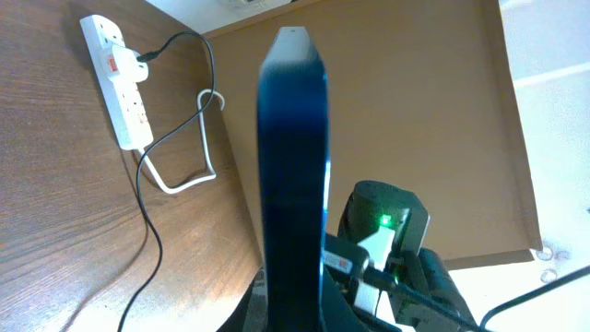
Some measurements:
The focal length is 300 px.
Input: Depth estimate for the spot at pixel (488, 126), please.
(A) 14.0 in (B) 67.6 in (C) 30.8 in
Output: (C) 30.8 in
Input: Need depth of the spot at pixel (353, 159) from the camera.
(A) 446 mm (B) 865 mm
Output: (B) 865 mm
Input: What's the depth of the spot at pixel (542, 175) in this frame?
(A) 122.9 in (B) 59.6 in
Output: (B) 59.6 in
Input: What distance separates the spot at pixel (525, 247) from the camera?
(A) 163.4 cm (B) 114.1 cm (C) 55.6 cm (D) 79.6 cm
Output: (D) 79.6 cm
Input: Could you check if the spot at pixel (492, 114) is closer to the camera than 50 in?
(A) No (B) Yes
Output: (B) Yes
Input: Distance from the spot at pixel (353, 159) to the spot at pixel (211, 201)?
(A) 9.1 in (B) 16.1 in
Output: (B) 16.1 in
